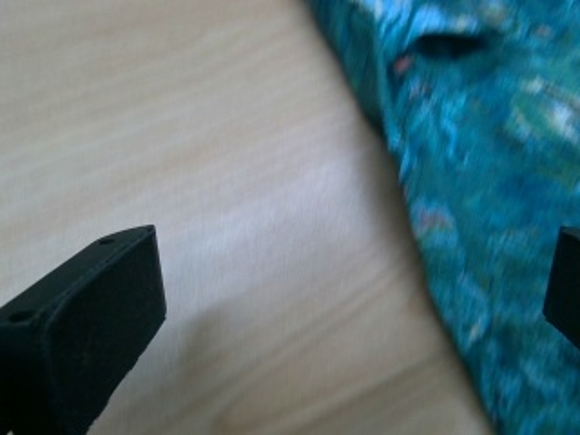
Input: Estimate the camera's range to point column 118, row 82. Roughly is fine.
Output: about 15 cm
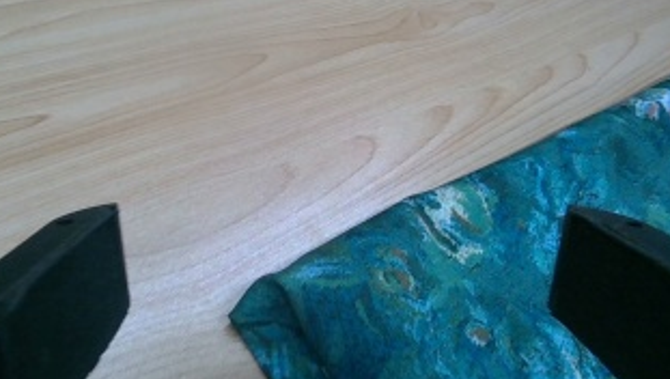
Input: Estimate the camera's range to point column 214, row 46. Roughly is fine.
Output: about 21 cm
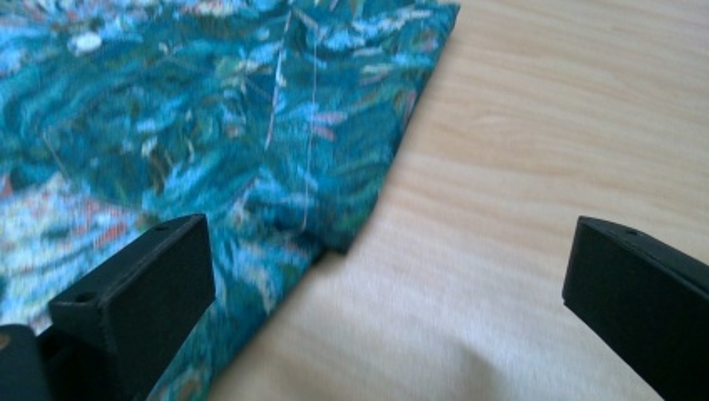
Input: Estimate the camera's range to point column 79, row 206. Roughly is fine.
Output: about 13 cm
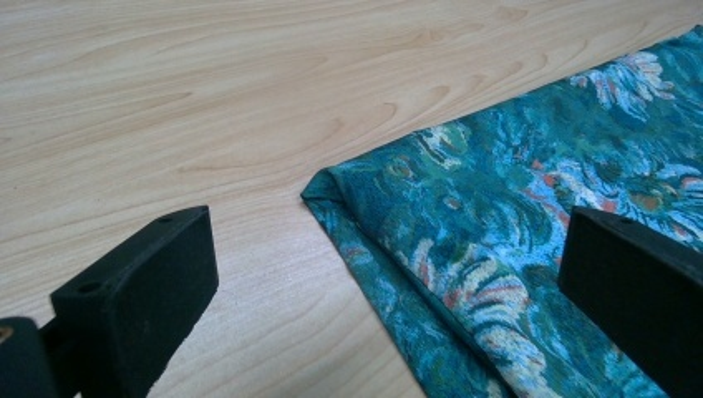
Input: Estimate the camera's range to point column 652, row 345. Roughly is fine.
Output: about 7 cm
